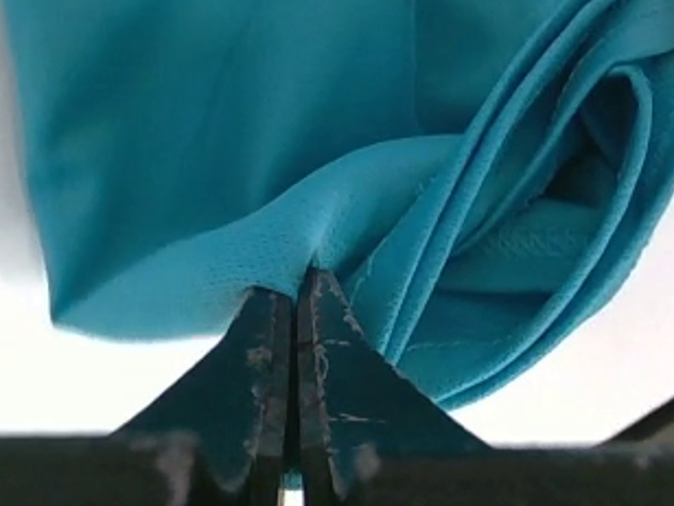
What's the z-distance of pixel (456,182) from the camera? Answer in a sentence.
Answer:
Measured from the camera, pixel (456,182) is 172 mm away.
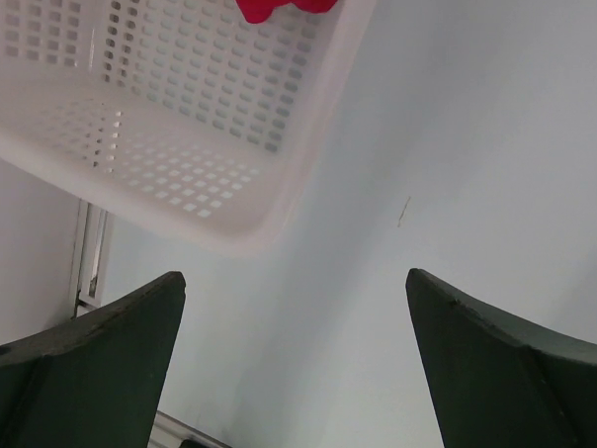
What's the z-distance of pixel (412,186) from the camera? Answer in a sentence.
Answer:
Measured from the camera, pixel (412,186) is 289 mm away.
